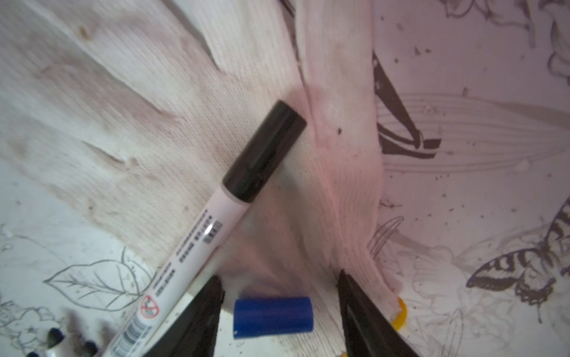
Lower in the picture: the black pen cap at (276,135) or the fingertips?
The fingertips
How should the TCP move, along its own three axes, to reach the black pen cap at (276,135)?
Left 0.1 inches / up 2.7 inches / forward 0.2 inches
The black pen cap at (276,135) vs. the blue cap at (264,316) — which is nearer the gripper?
The blue cap
